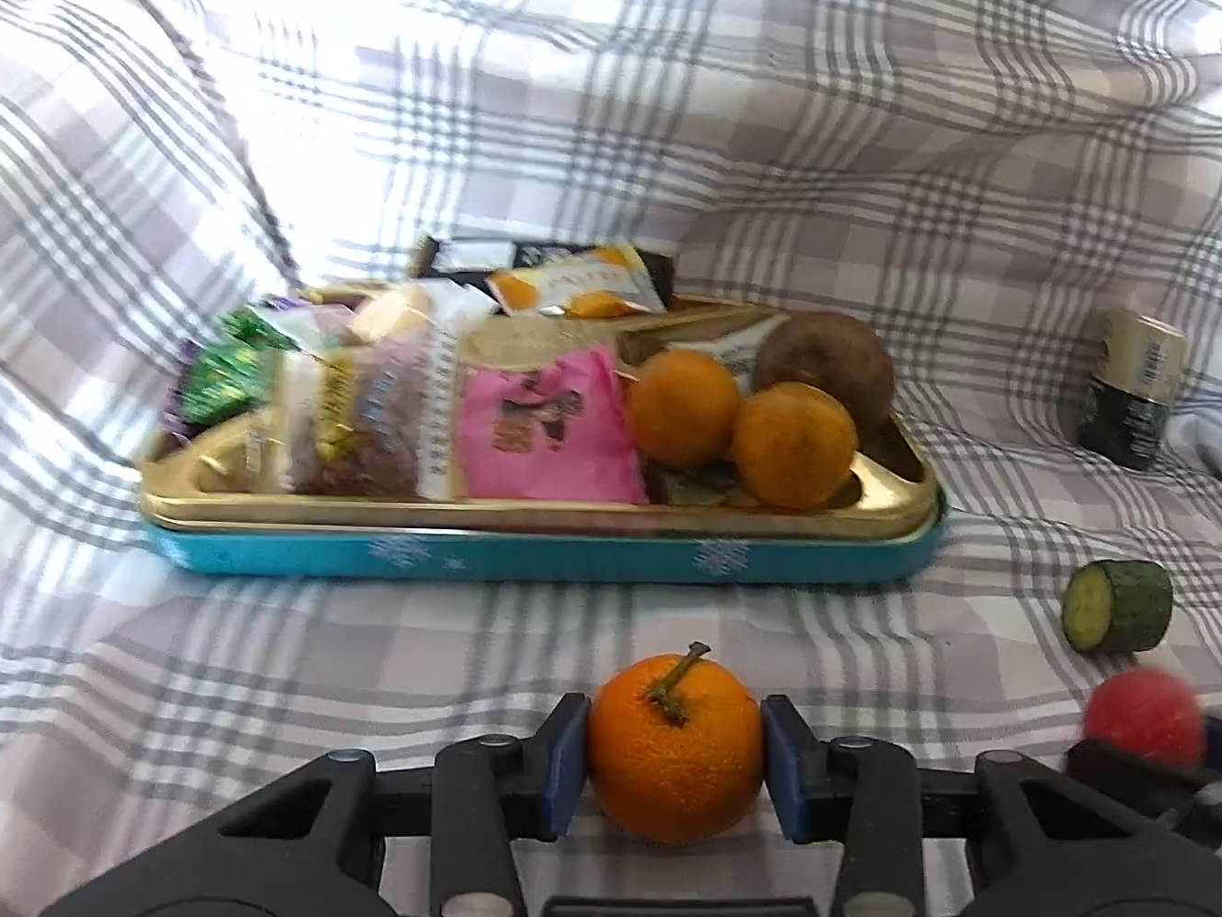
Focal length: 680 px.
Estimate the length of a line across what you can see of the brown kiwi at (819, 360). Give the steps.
Real size ≈ 5.6 cm
Edges: (765, 336), (894, 394)
Apparent size = sqrt((894 - 765)^2 + (394 - 336)^2) = 141 px
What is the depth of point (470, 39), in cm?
24.4
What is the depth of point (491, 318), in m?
0.27
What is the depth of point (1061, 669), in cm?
21.5
